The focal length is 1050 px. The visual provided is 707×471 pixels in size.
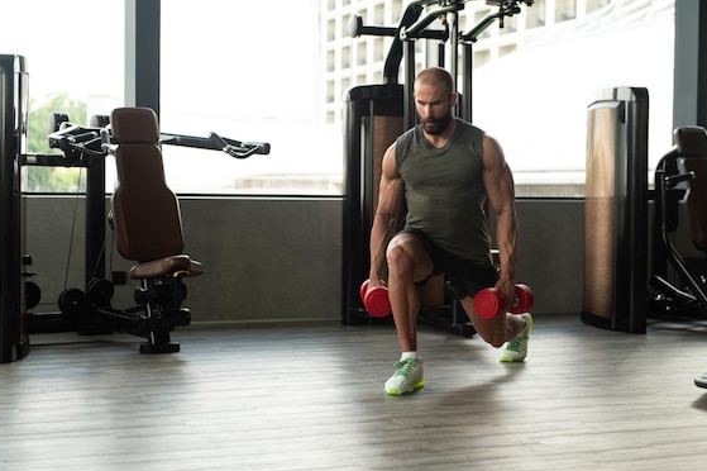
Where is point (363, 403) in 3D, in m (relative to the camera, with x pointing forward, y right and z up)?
(3.65, 0.04, -0.58)

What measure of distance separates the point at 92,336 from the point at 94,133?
40.7 inches

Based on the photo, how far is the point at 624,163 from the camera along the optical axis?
5601 millimetres

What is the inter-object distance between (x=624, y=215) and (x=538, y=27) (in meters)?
1.70

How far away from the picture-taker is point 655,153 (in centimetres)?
724

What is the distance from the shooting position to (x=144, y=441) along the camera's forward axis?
10.0ft

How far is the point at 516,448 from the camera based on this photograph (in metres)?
3.01

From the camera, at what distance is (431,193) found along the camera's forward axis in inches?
158

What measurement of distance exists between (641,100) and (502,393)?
2.32m

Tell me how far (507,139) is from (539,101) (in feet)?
1.16

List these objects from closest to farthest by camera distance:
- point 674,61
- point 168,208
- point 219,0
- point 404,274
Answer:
point 404,274, point 168,208, point 219,0, point 674,61

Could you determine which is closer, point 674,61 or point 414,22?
point 414,22

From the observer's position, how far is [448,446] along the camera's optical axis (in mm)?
3025

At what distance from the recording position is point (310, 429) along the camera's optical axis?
3.23 meters

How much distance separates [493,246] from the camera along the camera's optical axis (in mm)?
6557

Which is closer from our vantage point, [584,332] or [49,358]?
[49,358]

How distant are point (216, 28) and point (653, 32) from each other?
3017mm

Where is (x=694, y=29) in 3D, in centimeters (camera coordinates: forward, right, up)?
(676, 221, 133)

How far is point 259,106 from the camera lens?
5994 millimetres

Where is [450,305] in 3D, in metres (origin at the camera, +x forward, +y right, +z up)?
(5.49, 0.51, -0.37)

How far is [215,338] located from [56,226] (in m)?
1.04

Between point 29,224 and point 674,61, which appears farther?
point 674,61

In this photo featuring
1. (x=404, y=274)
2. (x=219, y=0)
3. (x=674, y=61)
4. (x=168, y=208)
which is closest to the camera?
(x=404, y=274)
